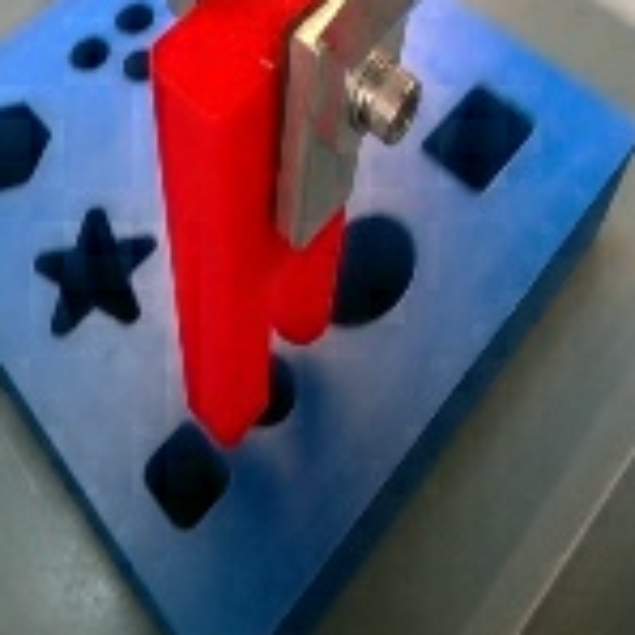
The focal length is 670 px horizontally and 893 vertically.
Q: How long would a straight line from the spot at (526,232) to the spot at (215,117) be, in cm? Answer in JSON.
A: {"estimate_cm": 17.3}
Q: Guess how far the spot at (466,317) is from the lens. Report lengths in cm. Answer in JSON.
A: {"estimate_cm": 23.7}
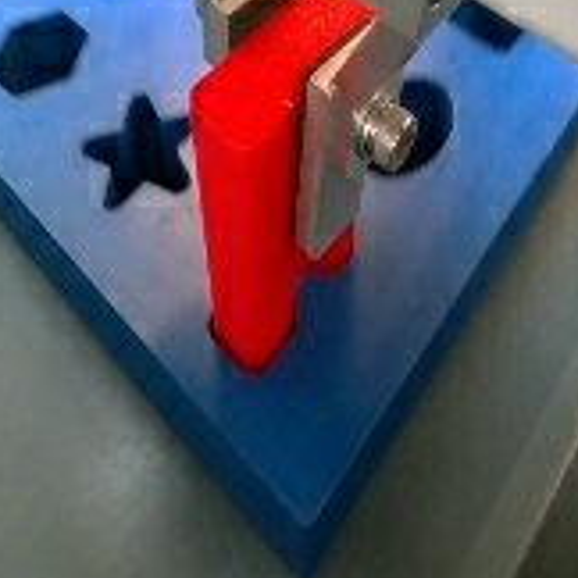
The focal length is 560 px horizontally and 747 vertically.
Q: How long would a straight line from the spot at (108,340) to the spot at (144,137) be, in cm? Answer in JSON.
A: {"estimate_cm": 6.4}
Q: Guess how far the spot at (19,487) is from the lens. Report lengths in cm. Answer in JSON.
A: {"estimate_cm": 20.2}
